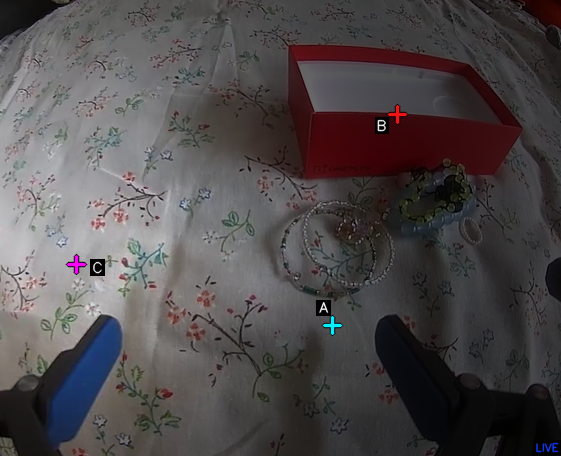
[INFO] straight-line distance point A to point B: 0.130 m
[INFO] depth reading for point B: 0.165 m
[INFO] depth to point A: 0.161 m
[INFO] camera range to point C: 0.170 m
